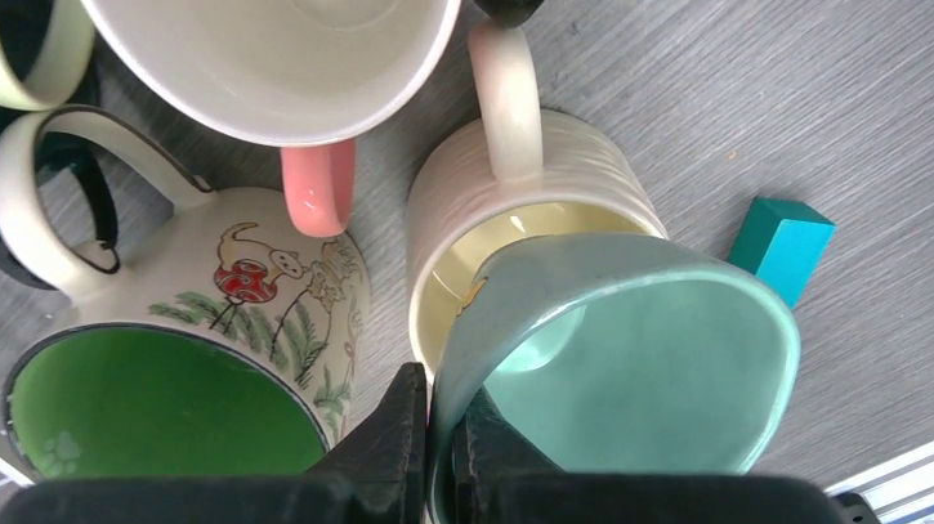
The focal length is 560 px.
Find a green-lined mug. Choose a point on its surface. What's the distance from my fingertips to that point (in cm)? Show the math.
Where the fingertips would meet: pixel (443, 383), depth ≈ 14.9 cm
Green-lined mug: pixel (626, 341), depth ≈ 16.7 cm
Forward = object depth - fingertip depth = 16.7 - 14.9 = 1.8 cm
Right of the fingertips ≈ 5.5 cm
Down from the fingertips ≈ -1.0 cm
Total distance = sqrt(forward^2 + right^2 + down^2) = sqrt(1.8^2 + 5.5^2 + (-1.0)^2) = 5.9 cm
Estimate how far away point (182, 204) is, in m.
0.223
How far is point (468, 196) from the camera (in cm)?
17.2
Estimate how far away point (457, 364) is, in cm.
11.4
